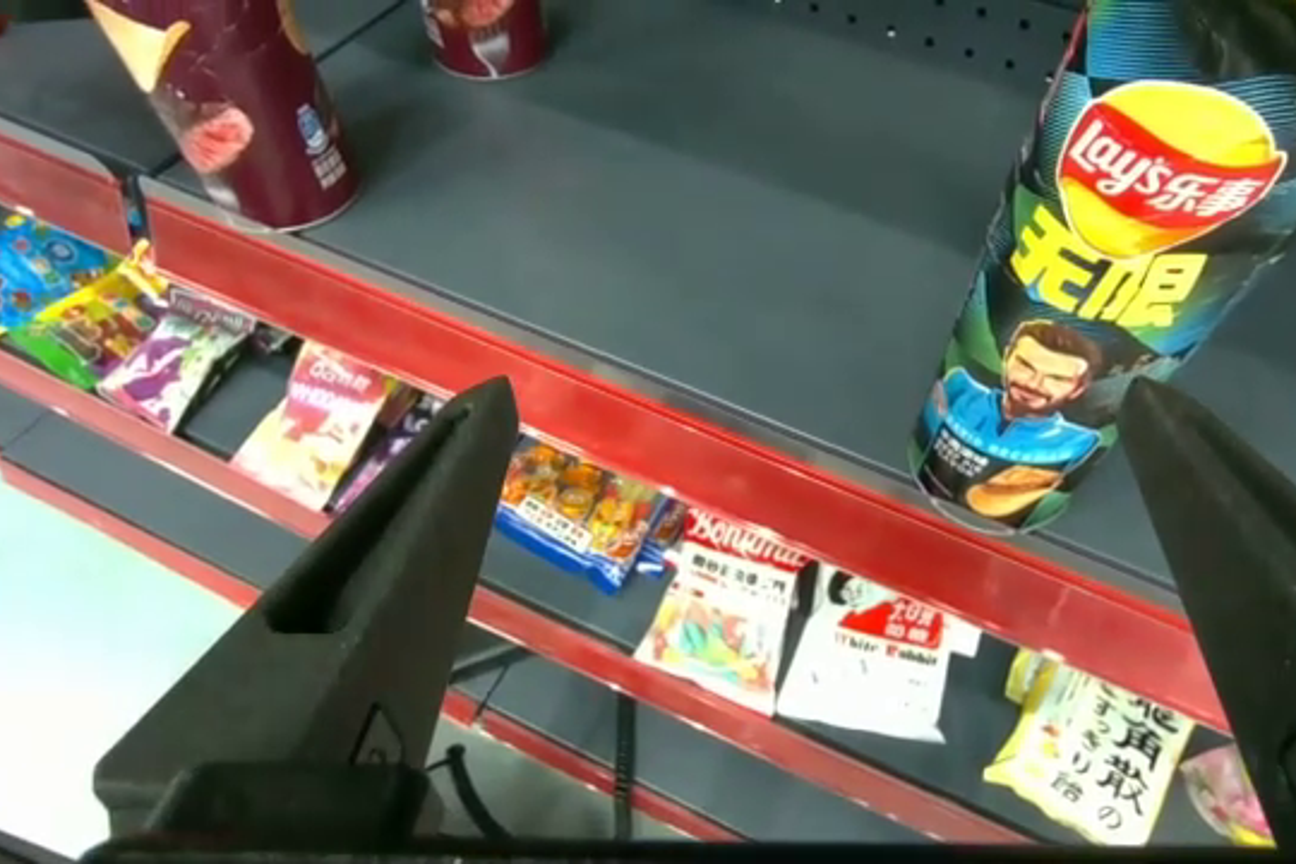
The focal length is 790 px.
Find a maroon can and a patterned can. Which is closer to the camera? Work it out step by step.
Maroon can: pixel (214, 51), depth ≈ 28.8 cm
Patterned can: pixel (1218, 99), depth ≈ 14.8 cm
Depths: 14.8 < 28.8
Answer: patterned can
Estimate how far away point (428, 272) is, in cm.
35.6
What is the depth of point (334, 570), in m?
0.086
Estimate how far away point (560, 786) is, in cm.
102.9
